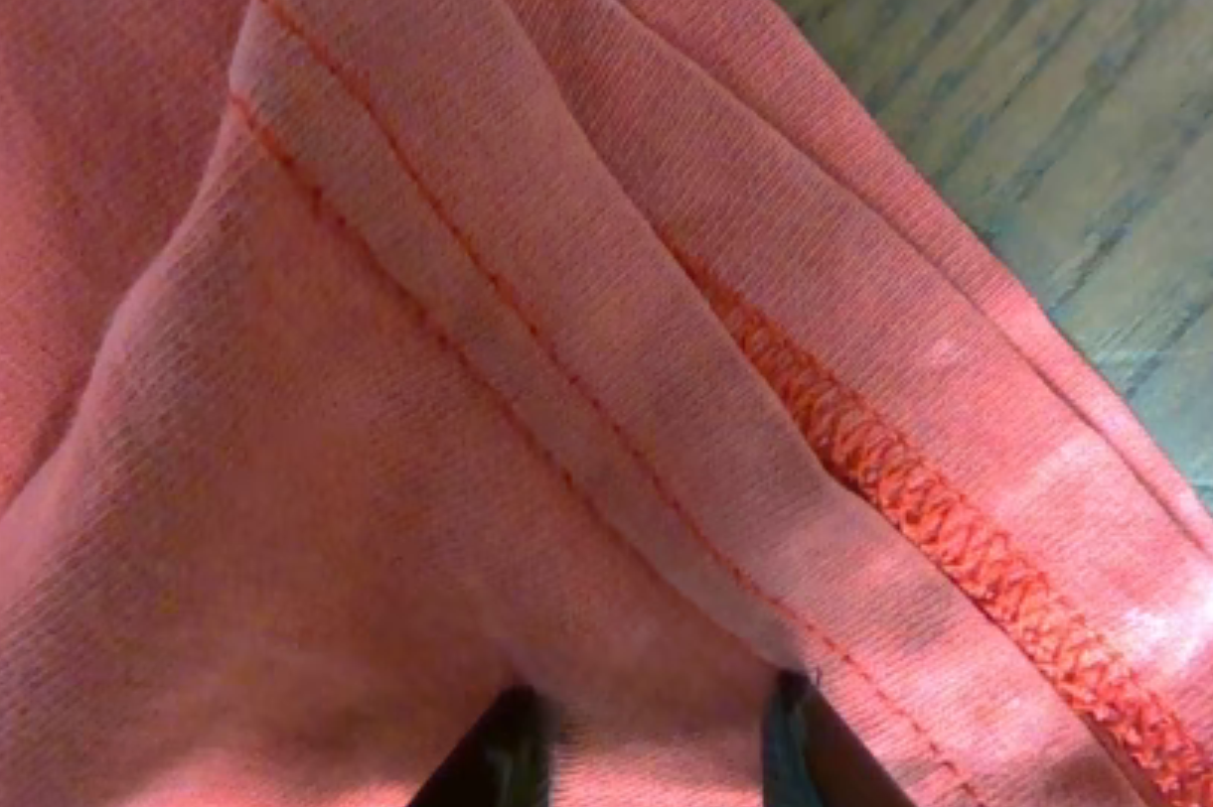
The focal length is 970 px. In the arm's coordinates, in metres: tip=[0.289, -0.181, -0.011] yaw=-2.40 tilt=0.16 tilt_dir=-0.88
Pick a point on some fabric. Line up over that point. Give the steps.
Fabric: pixel (368, 335)
Where the gripper would land: (644, 757)
Gap right in the image ≈ -0.024 m
Gap up in the image ≈ 0.041 m
Image right, in the arm's axes = (cos(yaw), sin(yaw)) = (cos(-2.40), sin(-2.40)) = (-0.737, -0.675)
Image up, in the arm's axes = (-sin(yaw), cos(yaw)) = (0.675, -0.737)
Move = gap right × image right + gap up × image up = -0.024 × (-0.737, -0.675) + 0.041 × (0.675, -0.737) = (0.045, -0.014) m
New position = tip + move = (0.289, -0.181) + (0.045, -0.014) = (0.334, -0.195) m
Length of the move = √(0.045² + (-0.014)²) = 0.047 m
Lined up already (within 0.02 m)? 0.047 ≥ 0.02, so no
